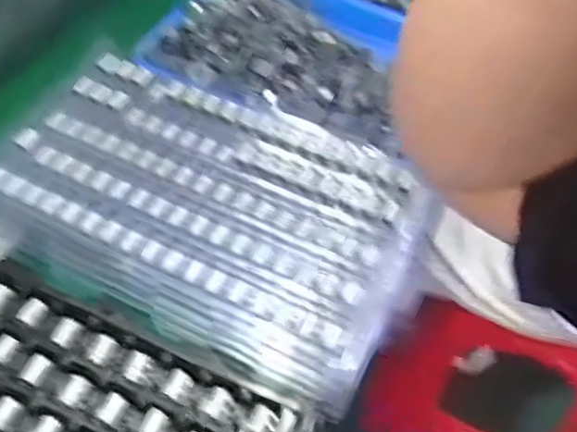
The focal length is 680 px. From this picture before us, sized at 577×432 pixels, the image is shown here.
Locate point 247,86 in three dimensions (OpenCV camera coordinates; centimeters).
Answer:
(-4.3, -13.7, 71.0)

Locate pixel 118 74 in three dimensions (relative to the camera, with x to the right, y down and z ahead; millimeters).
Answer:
(-173, -144, 673)

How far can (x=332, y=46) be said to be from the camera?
2.405ft

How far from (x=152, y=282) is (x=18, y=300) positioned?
0.362 ft

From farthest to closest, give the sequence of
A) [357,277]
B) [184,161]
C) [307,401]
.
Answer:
[184,161]
[357,277]
[307,401]

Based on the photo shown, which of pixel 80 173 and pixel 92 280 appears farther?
pixel 80 173

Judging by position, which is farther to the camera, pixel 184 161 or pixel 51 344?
pixel 184 161

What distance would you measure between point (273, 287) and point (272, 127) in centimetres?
17.3

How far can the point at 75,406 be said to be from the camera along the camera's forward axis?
489 millimetres

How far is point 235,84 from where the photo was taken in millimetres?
712

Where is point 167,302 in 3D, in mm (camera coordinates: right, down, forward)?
(-96, 68, 535)

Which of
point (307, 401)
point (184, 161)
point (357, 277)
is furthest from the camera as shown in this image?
point (184, 161)

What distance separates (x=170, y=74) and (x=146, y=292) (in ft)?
0.942

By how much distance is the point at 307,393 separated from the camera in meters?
0.506

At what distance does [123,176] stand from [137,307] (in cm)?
12.6

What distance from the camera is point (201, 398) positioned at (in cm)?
50.0

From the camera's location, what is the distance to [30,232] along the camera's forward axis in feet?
1.808

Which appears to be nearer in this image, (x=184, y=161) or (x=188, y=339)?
(x=188, y=339)

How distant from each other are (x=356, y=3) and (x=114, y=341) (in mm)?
545

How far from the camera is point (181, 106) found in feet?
2.176

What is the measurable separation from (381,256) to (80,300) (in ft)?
0.816

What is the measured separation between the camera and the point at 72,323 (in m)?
0.528

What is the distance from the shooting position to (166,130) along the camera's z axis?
638mm
